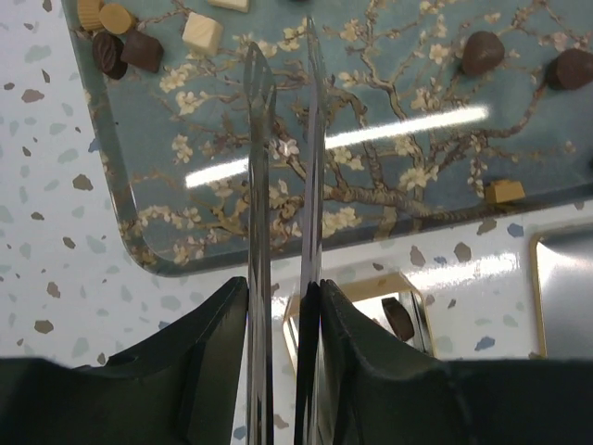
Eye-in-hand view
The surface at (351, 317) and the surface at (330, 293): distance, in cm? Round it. 2 cm.
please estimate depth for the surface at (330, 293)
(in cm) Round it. 12 cm.
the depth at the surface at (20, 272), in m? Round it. 0.34 m.
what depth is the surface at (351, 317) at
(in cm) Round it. 10 cm.
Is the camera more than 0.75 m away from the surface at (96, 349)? No.
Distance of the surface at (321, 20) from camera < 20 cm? No.
